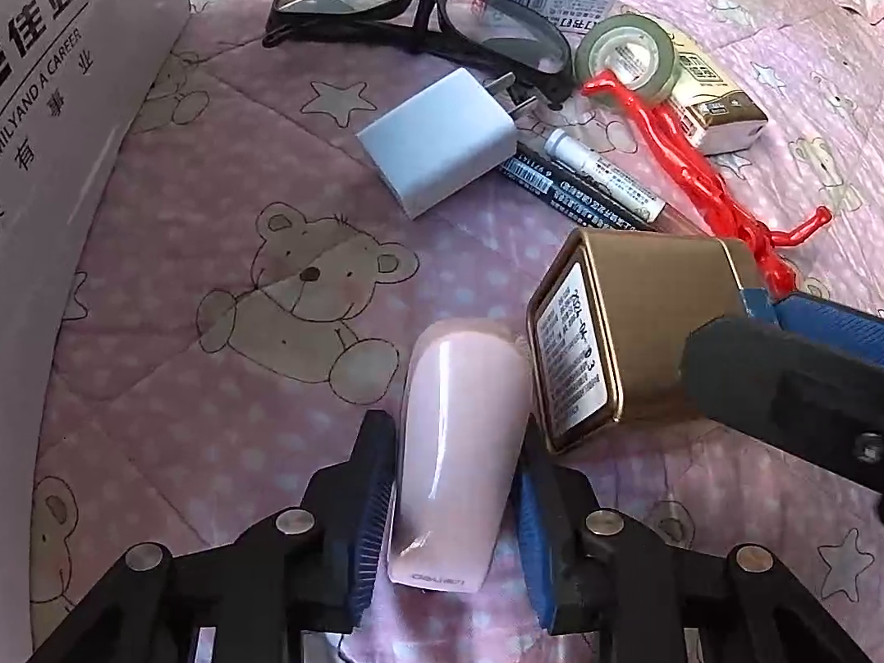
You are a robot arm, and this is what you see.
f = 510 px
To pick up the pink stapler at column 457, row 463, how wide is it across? 2.2cm
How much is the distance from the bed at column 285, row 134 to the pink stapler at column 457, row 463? 13.5cm
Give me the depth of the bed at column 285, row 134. 17.0cm
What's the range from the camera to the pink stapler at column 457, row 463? 8.8cm
